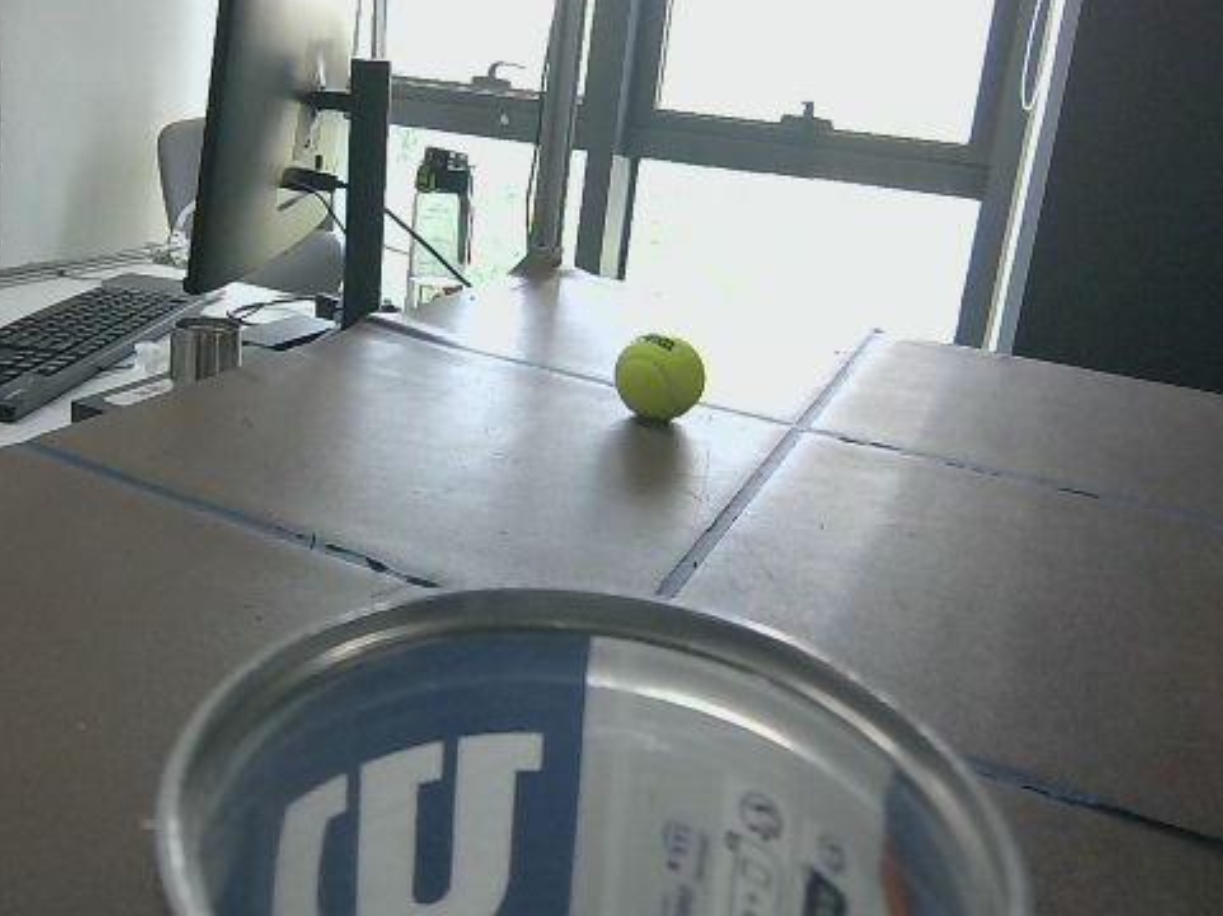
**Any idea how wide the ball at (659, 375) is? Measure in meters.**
Approximately 0.065 meters

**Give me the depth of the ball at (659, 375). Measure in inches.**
Approximately 34.0 inches

